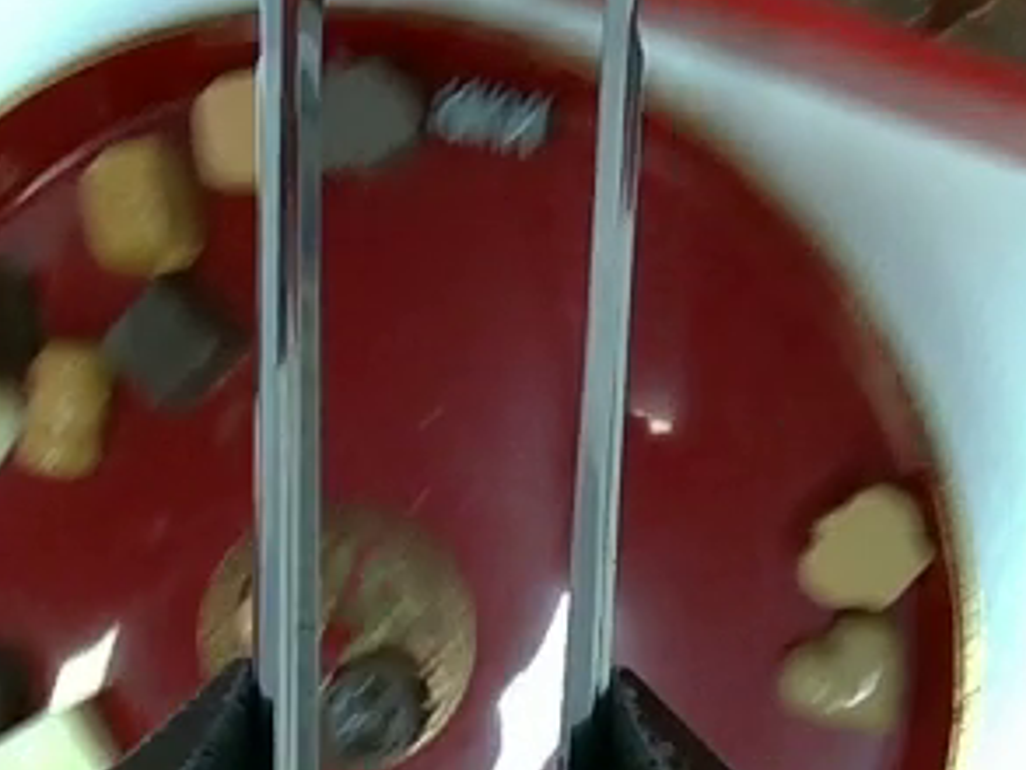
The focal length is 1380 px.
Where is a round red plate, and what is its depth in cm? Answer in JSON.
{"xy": [772, 407], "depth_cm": 31.9}
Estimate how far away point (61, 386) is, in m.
0.340
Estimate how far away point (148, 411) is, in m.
0.349
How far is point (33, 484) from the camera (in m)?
0.358
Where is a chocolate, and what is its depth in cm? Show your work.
Location: (173, 341)
Endpoints: (132, 306), (214, 387)
Span in pixels = √((214 − 132)² + (387 − 306)²) = 115 px
Actual span ≈ 2.8 cm
Depth = focal length × actual span / span in pixels = 1380 × 2.8 / 115 = 33.6 cm
